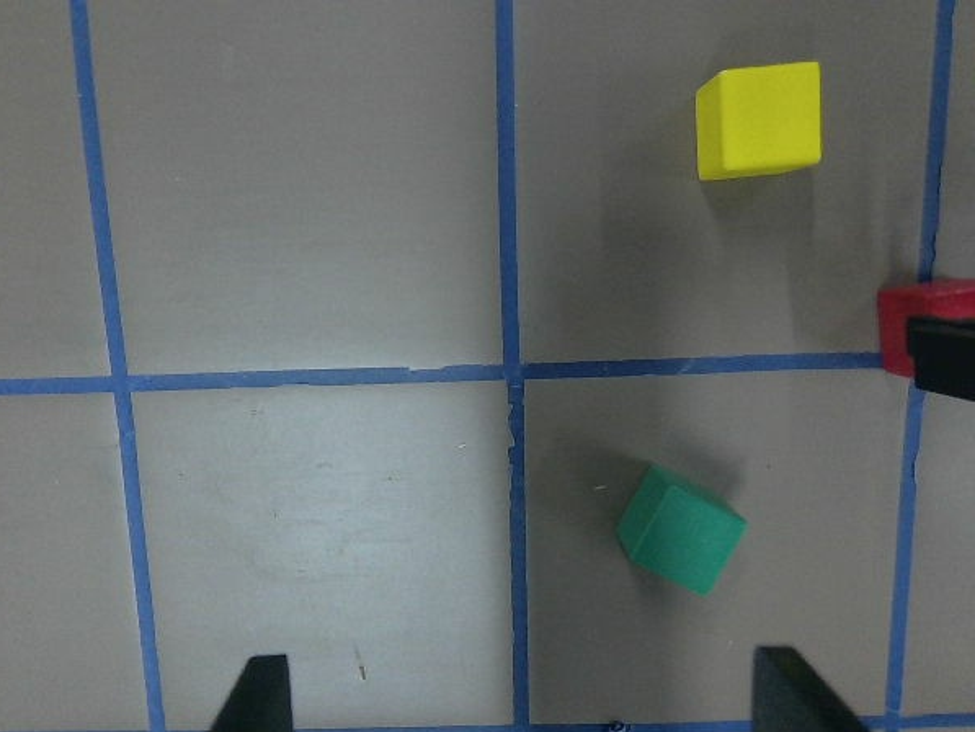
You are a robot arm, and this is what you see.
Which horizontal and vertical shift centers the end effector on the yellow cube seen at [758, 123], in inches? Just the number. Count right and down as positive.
[+5.4, -6.6]
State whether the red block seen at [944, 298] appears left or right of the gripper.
right
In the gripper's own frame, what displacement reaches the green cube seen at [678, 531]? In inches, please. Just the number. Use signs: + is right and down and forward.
[+4.3, +1.9, +10.1]
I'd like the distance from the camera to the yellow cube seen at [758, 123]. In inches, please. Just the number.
15.1
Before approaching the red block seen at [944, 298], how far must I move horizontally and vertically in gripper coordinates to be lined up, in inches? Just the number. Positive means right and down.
[+9.5, -3.2]
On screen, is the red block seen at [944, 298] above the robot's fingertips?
yes
